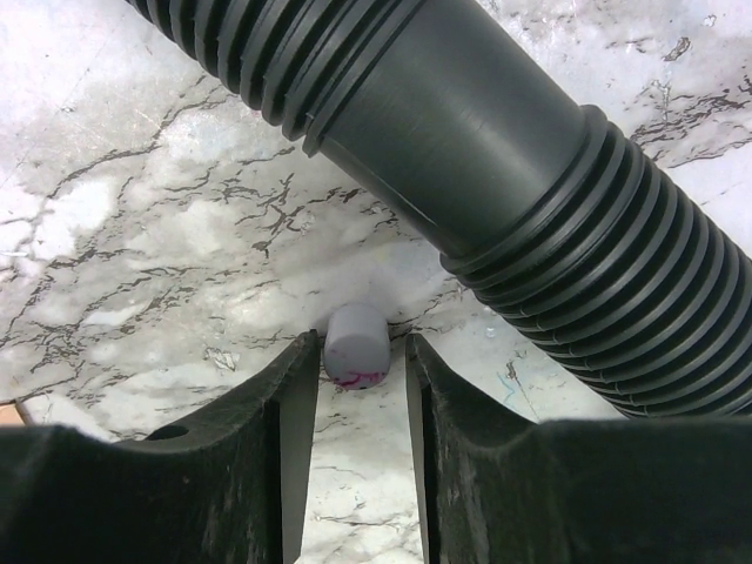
the small pale cap overall length = 28 millimeters
width (the small pale cap) = 19 millimeters
the black ribbed hose depth (from camera) = 80 millimeters
the small pale cap distance to camera = 135 millimeters
